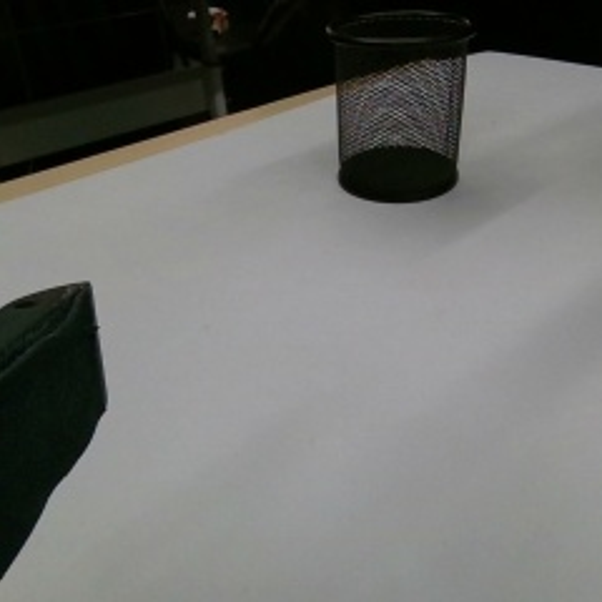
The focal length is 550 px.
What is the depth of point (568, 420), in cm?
20.8
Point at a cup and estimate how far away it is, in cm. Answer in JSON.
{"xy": [400, 106], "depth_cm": 32.3}
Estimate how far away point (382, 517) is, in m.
0.179
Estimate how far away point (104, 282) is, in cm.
30.1
